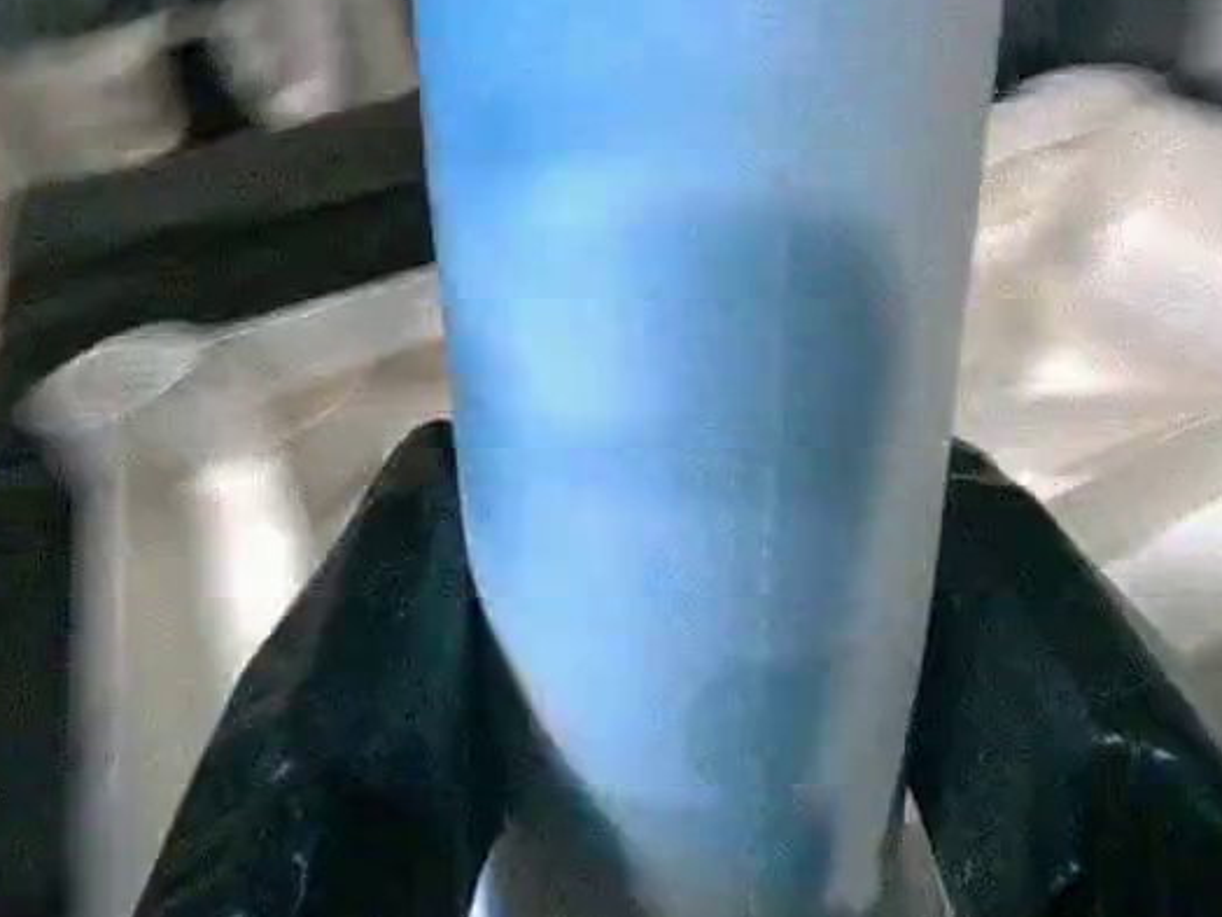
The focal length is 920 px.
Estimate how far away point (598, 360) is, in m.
0.064
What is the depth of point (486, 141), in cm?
6.4
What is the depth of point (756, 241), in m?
0.060
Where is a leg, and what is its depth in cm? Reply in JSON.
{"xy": [698, 278], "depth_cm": 6.1}
